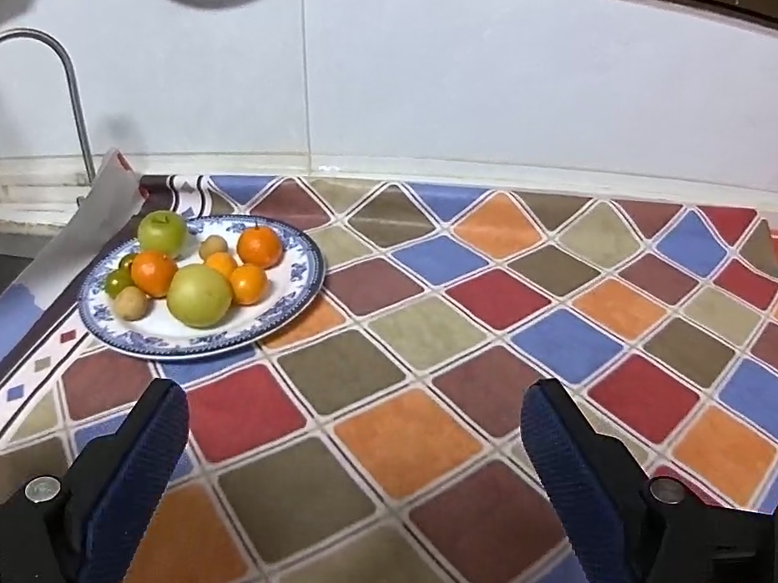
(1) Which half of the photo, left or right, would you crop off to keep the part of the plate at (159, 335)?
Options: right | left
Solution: right
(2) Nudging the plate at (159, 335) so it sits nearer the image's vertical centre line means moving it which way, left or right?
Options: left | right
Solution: right
